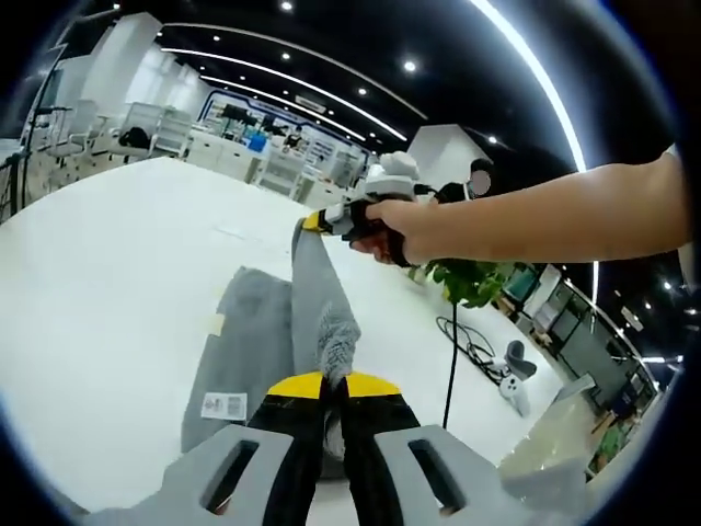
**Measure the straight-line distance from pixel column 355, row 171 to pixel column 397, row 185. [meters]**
3.51

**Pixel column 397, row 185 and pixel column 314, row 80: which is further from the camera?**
pixel column 314, row 80

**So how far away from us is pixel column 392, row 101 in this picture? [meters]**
3.51

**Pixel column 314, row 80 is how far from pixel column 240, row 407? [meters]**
5.52

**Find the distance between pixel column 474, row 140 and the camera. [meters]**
3.00

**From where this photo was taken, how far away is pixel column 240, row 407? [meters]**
0.19

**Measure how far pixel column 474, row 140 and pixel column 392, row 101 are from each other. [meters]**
1.70

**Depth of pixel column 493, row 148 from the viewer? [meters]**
2.88

